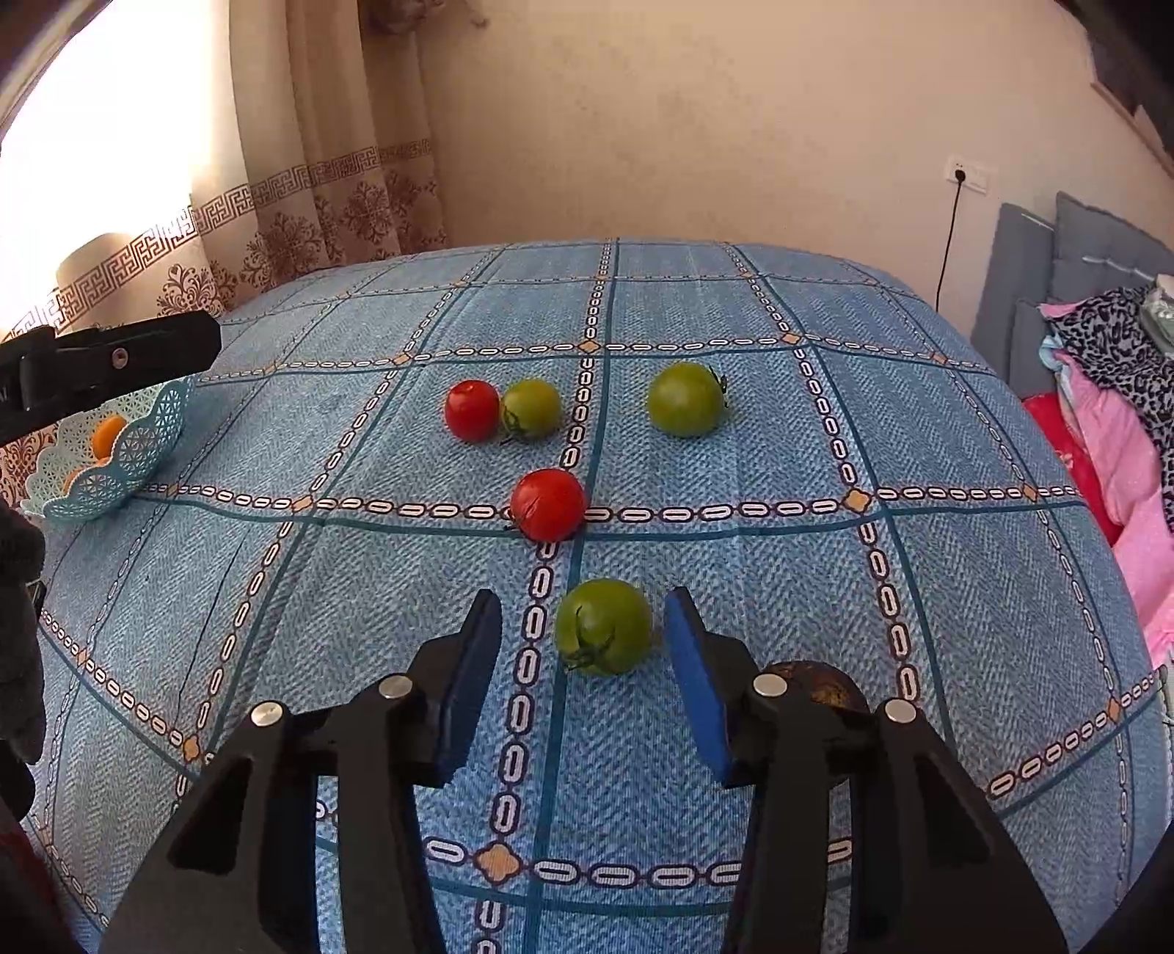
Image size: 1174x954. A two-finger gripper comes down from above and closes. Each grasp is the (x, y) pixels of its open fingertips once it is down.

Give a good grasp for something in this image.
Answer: [[466, 557], [627, 479]]

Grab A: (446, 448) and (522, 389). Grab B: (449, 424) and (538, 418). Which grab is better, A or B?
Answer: A

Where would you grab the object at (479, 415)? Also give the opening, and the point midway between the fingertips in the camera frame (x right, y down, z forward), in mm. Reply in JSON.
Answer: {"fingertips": [[498, 470], [499, 383]], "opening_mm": 67, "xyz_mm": [-39, -30, 211]}

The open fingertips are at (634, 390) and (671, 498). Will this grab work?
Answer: No

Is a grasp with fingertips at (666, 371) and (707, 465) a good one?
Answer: Yes

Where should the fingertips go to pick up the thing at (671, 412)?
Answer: [[617, 385], [763, 438]]

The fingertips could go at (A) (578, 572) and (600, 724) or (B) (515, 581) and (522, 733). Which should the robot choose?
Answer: A

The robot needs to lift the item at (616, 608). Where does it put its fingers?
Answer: [[525, 647], [687, 630]]

